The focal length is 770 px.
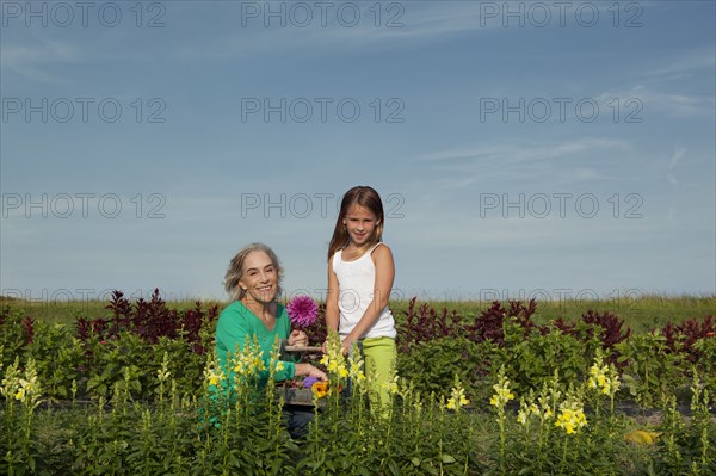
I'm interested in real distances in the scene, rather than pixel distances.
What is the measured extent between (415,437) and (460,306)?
1306 cm

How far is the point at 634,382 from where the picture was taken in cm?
934

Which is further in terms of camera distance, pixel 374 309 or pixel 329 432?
pixel 374 309

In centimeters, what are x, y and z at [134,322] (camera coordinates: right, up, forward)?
(-302, -114, 1039)

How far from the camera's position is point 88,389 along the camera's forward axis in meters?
9.05

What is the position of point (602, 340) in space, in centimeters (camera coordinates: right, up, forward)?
(309, -130, 974)

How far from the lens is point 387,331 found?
6.35 meters

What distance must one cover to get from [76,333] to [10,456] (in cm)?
563

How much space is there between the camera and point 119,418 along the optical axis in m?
5.45

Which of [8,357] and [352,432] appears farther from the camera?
[8,357]

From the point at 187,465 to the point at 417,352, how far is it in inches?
167

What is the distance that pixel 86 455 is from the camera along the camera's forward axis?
5.34m

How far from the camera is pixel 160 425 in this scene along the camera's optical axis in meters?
5.34

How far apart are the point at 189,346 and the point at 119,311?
5.37 ft

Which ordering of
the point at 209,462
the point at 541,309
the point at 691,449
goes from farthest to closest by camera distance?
the point at 541,309 → the point at 691,449 → the point at 209,462

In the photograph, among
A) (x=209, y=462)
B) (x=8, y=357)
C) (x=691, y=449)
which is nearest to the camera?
(x=209, y=462)

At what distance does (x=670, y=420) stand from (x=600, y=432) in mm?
836

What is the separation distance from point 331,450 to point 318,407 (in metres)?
0.39

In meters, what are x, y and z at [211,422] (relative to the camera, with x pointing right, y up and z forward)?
(-0.98, -1.24, 5.15)

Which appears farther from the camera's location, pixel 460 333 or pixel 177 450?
pixel 460 333

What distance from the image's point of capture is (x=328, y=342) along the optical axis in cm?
512

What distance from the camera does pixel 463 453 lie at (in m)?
5.37

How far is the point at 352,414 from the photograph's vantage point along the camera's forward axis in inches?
202
